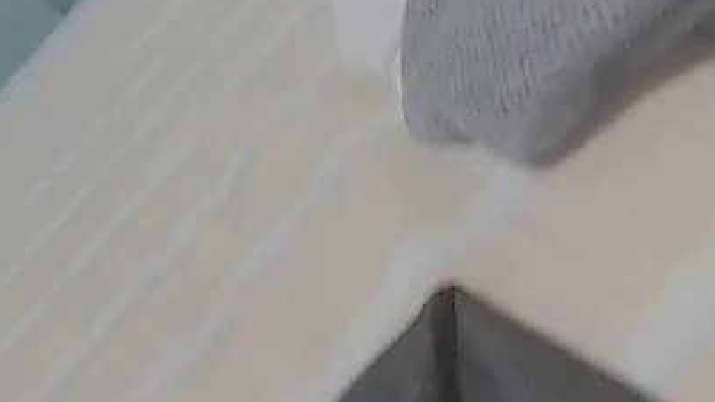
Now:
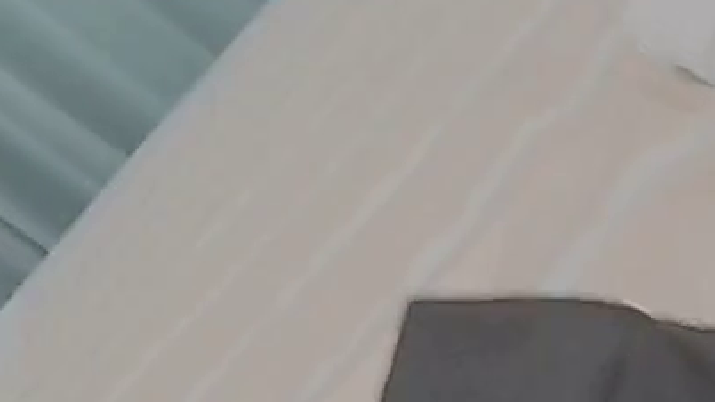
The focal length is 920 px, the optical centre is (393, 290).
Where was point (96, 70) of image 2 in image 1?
out of view
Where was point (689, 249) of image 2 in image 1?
[351, 215]
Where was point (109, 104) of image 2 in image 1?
out of view
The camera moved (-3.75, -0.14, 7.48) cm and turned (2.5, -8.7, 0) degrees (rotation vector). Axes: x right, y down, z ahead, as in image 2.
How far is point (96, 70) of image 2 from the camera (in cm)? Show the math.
Match in image 1: out of view, so can't triangulate
Depth by eye ≈ 131.2 cm
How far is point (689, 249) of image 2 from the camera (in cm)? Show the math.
Match in image 1: (351, 215)
Lens distortion: too large to triangulate
Depth by eye ≈ 20.3 cm
